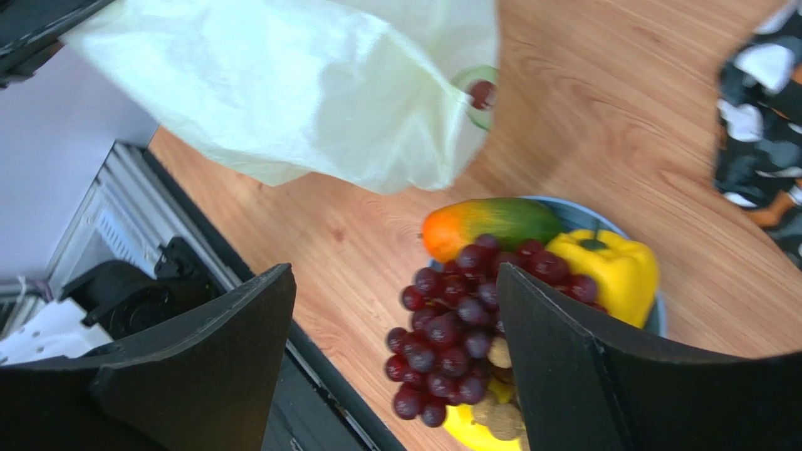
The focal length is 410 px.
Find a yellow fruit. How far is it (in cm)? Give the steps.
Location: (607, 268)
Edges: (579, 229), (651, 305)
Apparent size = sqrt((651 - 579)^2 + (305 - 229)^2) = 105 px
Real size ≈ 7.4 cm
Distance from the camera = focal length * real size / apparent size = 410 * 7.4 / 105 = 28.9 cm
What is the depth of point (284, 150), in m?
0.252
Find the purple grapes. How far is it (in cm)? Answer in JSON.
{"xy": [452, 329], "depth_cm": 26.5}
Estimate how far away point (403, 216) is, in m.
0.429
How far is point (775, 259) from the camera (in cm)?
30.1
